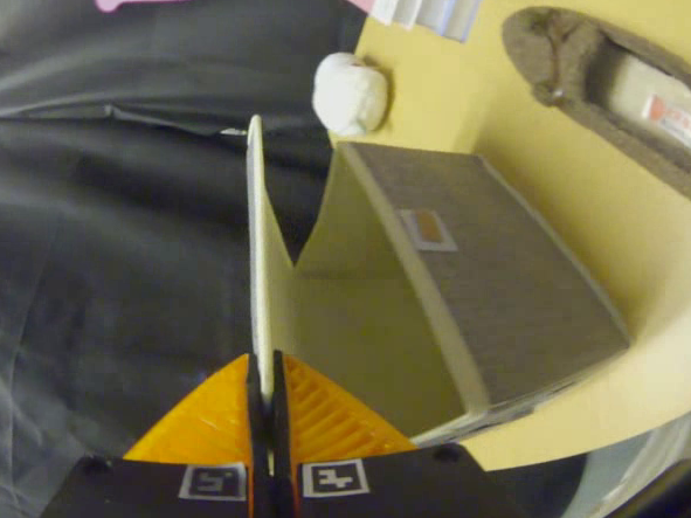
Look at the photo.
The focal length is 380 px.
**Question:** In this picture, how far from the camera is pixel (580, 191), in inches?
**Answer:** 10.5

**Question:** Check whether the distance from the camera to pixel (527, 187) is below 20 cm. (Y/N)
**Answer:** N

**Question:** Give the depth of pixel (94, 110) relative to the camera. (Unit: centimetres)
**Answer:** 73.1

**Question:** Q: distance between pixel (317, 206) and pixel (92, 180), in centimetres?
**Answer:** 50.1

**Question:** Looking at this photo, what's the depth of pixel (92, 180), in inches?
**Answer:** 26.2

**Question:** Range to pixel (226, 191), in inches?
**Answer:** 31.1

